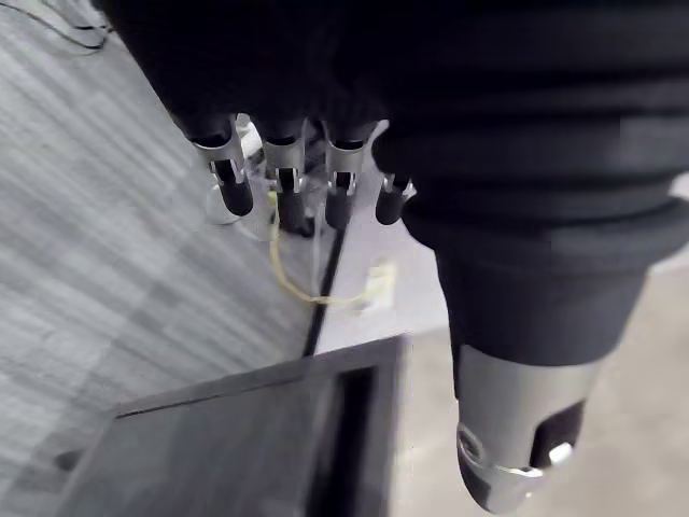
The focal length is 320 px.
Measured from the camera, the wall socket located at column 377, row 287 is 89.2 centimetres away.
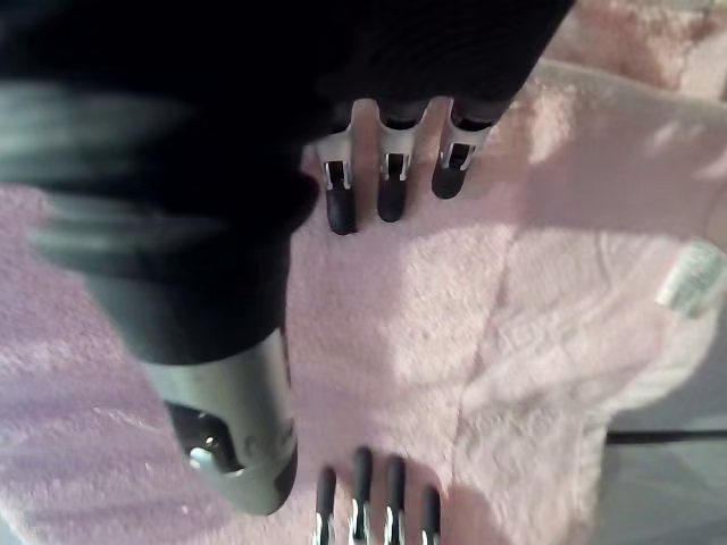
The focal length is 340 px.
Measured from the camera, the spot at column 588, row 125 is 18.4 centimetres away.
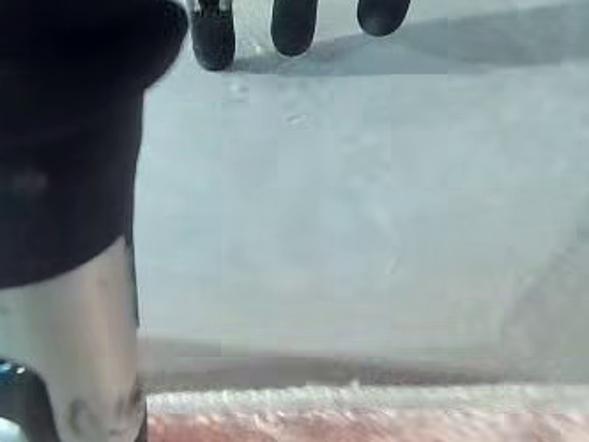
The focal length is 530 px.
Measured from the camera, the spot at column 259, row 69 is 17.9 centimetres away.
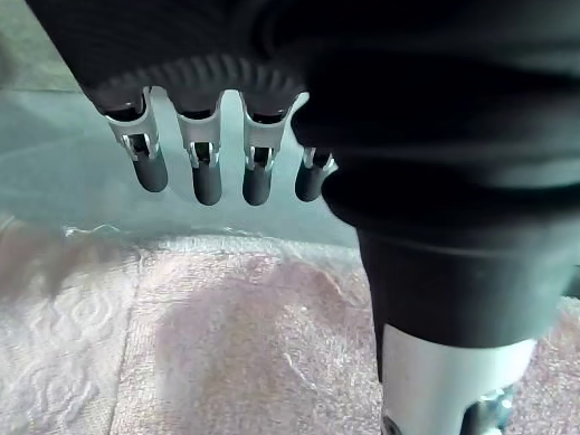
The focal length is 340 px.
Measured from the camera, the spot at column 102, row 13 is 6.3 centimetres away.
